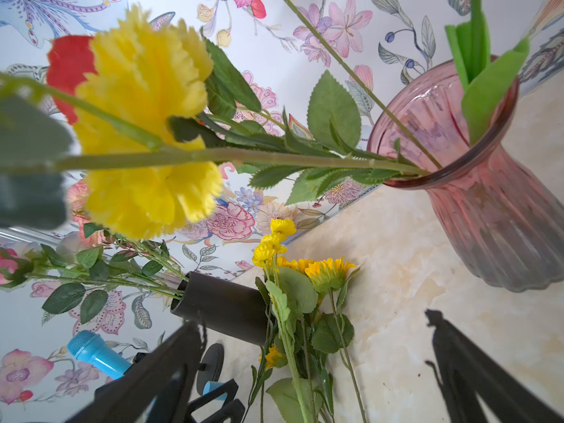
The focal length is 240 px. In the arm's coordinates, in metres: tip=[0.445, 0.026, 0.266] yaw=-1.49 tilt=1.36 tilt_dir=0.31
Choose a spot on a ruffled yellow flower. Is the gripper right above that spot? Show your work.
Ruffled yellow flower: pixel (327, 272)
Spot straight below the gripper: (513, 409)
Gap right in the image ≈ -0.177 m
Gap up in the image ≈ 0.183 m
Image right, in the arm's axes = (cos(yaw), sin(yaw)) = (cos(-1.49), sin(-1.49)) = (0.081, -0.997)
Image up, in the arm's axes = (-sin(yaw), cos(yaw)) = (0.997, 0.081)
Move = gap right · image right + gap up · image up = -0.177 · (0.081, -0.997) + 0.183 · (0.997, 0.081) = (0.168, 0.191) m
Goal = tip + move = (0.445, 0.026) + (0.168, 0.191) = (0.613, 0.217) m
Distance to move = √(0.168² + 0.191²) = 0.254 m
Lined up (within 0.02 m)? 0.254 ≥ 0.02, so no
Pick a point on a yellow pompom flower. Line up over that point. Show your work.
Yellow pompom flower: pixel (282, 226)
Spot straight below the gripper: (513, 409)
Gap right in the image ≈ -0.243 m
Gap up in the image ≈ 0.282 m
Image right, in the arm's axes = (cos(yaw), sin(yaw)) = (cos(-1.49), sin(-1.49)) = (0.081, -0.997)
Image up, in the arm's axes = (-sin(yaw), cos(yaw)) = (0.997, 0.081)
Move = gap right · image right + gap up · image up = -0.243 · (0.081, -0.997) + 0.282 · (0.997, 0.081) = (0.261, 0.265) m
Goal = tip + move = (0.445, 0.026) + (0.261, 0.265) = (0.706, 0.291) m
Distance to move = √(0.261² + 0.265²) = 0.372 m
Lined up to begin with (within 0.02 m)? 0.372 ≥ 0.02, so no
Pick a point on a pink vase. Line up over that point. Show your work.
Pink vase: pixel (510, 230)
Spot straight below the gripper: (513, 409)
Gap right in the image ≈ 0.077 m
Gap up in the image ≈ 0.090 m
Image right, in the arm's axes = (cos(yaw), sin(yaw)) = (cos(-1.49), sin(-1.49)) = (0.081, -0.997)
Image up, in the arm's axes = (-sin(yaw), cos(yaw)) = (0.997, 0.081)
Move = gap right · image right + gap up · image up = 0.077 · (0.081, -0.997) + 0.090 · (0.997, 0.081) = (0.096, -0.069) m
Goal = tip + move = (0.445, 0.026) + (0.096, -0.069) = (0.541, -0.043) m
Distance to move = √(0.096² + (-0.069)²) = 0.118 m
Lined up to begin with (within 0.02 m)? 0.118 ≥ 0.02, so no
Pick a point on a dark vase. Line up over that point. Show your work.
Dark vase: pixel (226, 306)
Spot straight below the gripper: (513, 409)
Gap right in the image ≈ -0.359 m
Gap up in the image ≈ 0.156 m
Image right, in the arm's axes = (cos(yaw), sin(yaw)) = (cos(-1.49), sin(-1.49)) = (0.081, -0.997)
Image up, in the arm's axes = (-sin(yaw), cos(yaw)) = (0.997, 0.081)
Move = gap right · image right + gap up · image up = -0.359 · (0.081, -0.997) + 0.156 · (0.997, 0.081) = (0.126, 0.371) m
Goal = tip + move = (0.445, 0.026) + (0.126, 0.371) = (0.571, 0.397) m
Distance to move = √(0.126² + 0.371²) = 0.392 m
Lined up to begin with (within 0.02 m)? 0.392 ≥ 0.02, so no
